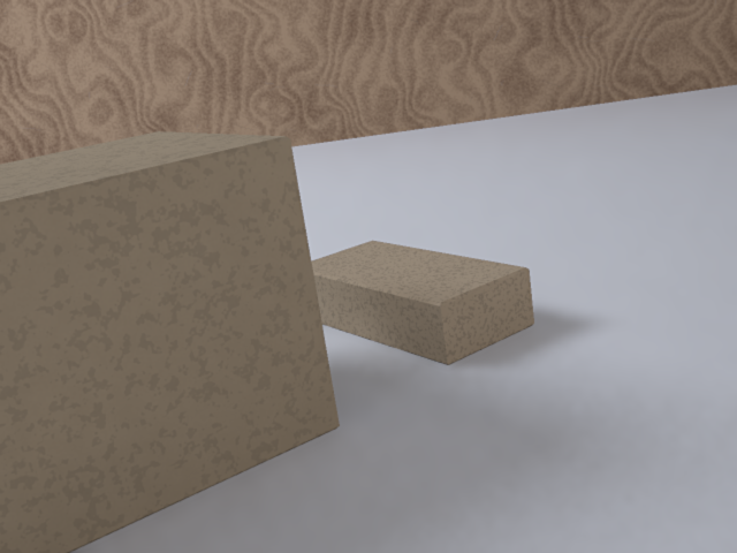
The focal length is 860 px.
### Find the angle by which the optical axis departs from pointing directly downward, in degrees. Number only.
73

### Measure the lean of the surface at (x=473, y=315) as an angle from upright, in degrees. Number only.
0

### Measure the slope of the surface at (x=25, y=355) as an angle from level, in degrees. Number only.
90

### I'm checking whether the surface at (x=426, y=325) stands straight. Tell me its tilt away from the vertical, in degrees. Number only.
0

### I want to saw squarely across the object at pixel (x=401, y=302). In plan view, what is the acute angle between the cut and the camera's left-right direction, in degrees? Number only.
36

